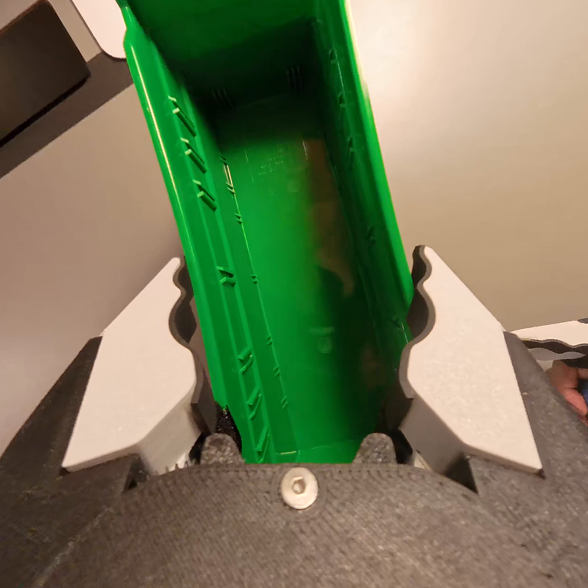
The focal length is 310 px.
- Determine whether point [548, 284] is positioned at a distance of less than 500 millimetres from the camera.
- Yes
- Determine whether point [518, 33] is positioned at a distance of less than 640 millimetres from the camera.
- Yes
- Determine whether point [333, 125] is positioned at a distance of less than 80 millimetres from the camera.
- No
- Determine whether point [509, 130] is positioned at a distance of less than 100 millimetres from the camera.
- No
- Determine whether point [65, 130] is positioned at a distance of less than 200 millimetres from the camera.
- No
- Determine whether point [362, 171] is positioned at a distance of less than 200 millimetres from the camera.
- Yes
